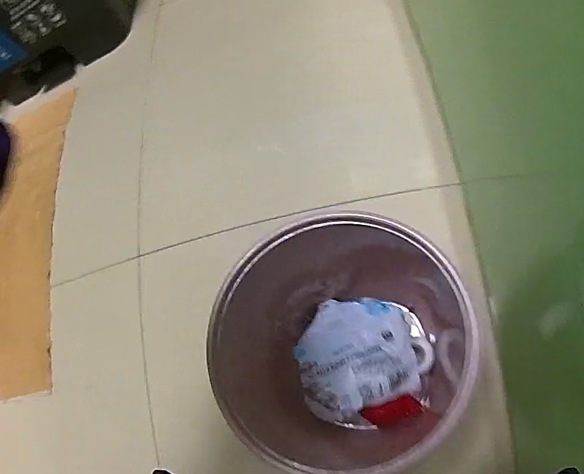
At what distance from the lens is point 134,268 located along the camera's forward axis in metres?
0.642

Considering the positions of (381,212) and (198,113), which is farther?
(198,113)

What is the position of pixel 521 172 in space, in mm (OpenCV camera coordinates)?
(152, -51, 279)

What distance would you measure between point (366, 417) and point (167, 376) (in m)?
0.290

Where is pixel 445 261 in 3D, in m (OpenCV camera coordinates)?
(0.113, 0.016, 0.321)

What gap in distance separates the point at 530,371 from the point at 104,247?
0.614 metres

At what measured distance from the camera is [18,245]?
0.745 meters

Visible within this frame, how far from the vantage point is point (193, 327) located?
0.583m

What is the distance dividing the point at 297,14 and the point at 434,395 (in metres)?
0.667

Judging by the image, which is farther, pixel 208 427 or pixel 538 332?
pixel 208 427

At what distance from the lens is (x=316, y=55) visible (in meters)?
0.691

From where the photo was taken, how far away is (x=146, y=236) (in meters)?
0.655

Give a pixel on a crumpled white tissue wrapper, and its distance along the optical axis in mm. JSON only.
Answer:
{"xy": [359, 363], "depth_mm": 435}

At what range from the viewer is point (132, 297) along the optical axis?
627 millimetres

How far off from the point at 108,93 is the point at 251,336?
2.100 ft

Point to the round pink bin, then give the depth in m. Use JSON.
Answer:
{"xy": [245, 399], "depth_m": 0.361}

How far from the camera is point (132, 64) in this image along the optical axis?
81.4 centimetres

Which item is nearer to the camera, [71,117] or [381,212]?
[381,212]

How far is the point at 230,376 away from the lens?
0.353m
